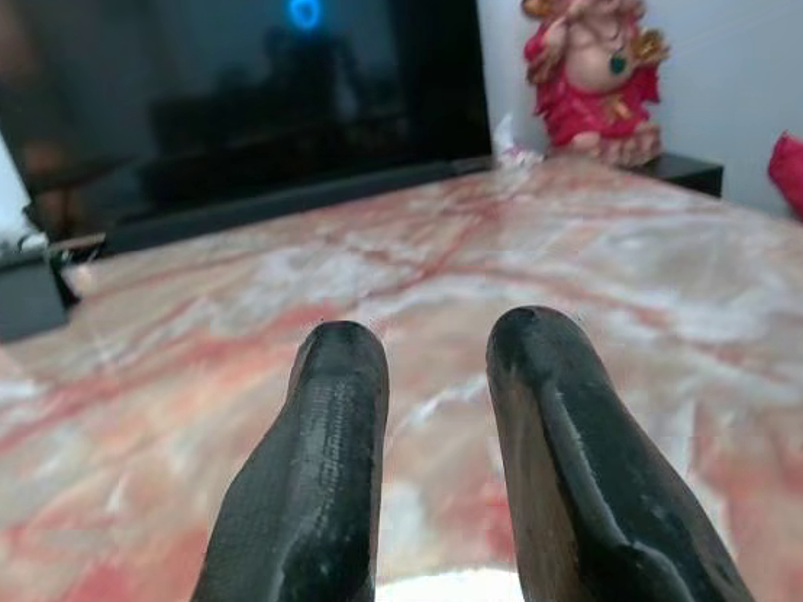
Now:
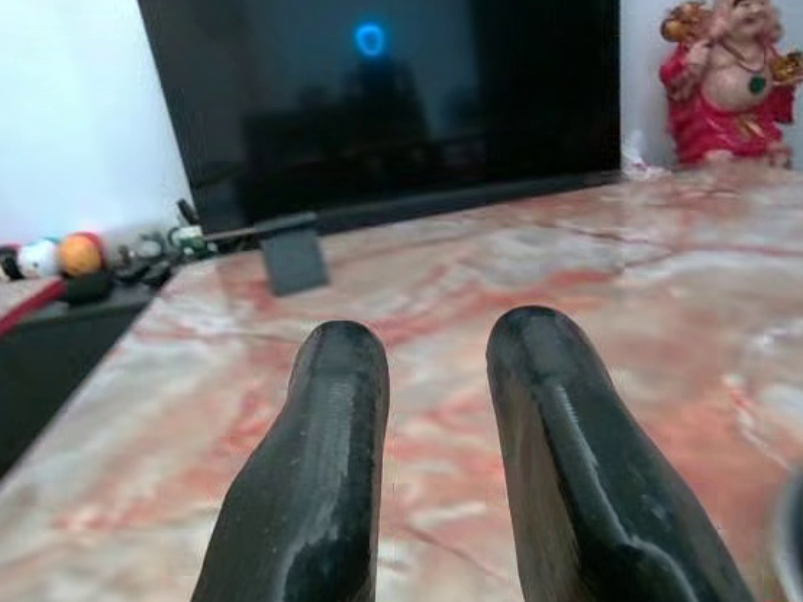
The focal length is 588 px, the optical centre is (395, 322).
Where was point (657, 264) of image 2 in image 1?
[398, 294]
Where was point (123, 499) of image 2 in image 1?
out of view
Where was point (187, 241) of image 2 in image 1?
[37, 251]
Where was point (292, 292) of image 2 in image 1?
[20, 337]
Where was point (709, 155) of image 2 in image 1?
[578, 139]
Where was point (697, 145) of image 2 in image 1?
[566, 128]
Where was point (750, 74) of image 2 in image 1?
[610, 54]
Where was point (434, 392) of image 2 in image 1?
[40, 493]
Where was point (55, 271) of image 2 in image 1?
out of view
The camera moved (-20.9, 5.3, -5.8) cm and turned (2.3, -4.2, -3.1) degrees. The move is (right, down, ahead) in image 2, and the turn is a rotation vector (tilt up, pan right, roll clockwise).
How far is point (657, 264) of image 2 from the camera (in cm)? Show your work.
Match in image 1: (398, 294)
Lens distortion: small
With the camera's turn undone = (398, 294) rotated by (-2.3, 4.2, 3.1) degrees = (442, 319)
Shift in x = 442 - 657 = -215 px
Pixels from centre = 442 - 395 = 47 px
Depth = (focal length * move right - pixels from centre * move ahead) / shift = (588 * (-20.9) - 47 * (-5.8)) / (-215) = (-12289.2 - (-272.6)) / (-215) = -12016.6 / (-215) = 55.9 cm
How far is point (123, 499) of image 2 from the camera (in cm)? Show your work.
Match in image 1: out of view, so can't triangulate
Depth by eye ~ 34.6 cm
